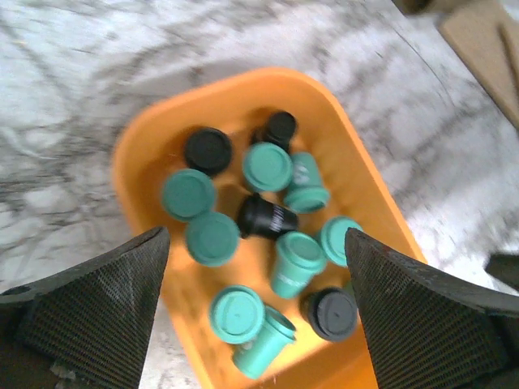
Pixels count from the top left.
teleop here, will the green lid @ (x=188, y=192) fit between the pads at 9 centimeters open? yes
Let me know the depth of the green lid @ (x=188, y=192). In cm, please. about 21.4 centimeters
